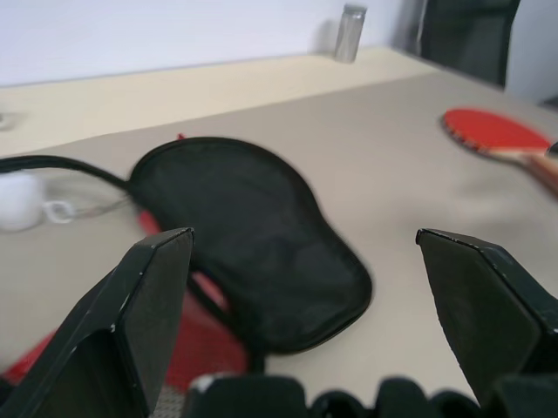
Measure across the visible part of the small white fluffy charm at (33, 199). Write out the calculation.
Real size ~ 4.2 cm
Opposite edges: (29, 172), (38, 223)
Size in pixels = sqrt((38 - 29)**2 + (223 - 172)**2) = 52 px
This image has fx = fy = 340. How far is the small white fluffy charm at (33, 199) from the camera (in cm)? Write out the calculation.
Depth = focal length * real size / size in pixels = 340 * 4.2 / 52 = 27.5 cm
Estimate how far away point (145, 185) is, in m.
0.325
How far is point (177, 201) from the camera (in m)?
0.315
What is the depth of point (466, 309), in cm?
7.8
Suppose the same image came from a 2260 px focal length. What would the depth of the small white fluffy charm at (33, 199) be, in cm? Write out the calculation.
Depth = focal length * real size / size in pixels = 2260 * 4.2 / 52 = 182.5 cm
